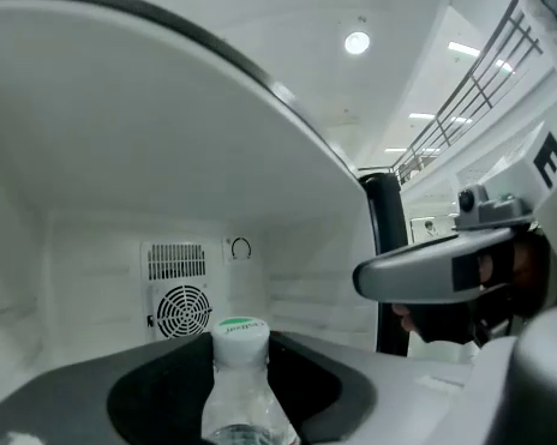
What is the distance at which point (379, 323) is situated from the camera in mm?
229

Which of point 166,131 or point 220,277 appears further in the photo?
point 220,277

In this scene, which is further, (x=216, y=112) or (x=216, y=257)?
(x=216, y=257)

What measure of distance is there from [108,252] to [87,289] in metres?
0.051

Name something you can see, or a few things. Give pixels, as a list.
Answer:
- fridge (42, 241)

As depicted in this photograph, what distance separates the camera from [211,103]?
0.082m

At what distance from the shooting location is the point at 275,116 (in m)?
0.102

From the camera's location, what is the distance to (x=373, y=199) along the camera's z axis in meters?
0.268

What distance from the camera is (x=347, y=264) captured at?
0.854ft

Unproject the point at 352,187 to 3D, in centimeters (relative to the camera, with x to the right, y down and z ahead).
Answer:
(9.1, -4.4, 22.5)

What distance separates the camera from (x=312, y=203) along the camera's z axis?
242 millimetres

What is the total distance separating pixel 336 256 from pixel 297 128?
204 millimetres

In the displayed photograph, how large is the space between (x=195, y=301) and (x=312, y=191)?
211 mm

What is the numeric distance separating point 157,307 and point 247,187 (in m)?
0.185

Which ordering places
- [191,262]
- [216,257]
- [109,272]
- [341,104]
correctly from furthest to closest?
[341,104] > [216,257] > [191,262] > [109,272]

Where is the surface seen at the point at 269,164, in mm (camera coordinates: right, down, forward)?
(-7, -47, 148)

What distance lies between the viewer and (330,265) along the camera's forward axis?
10.80 inches

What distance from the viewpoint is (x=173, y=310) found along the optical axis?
19.0 cm
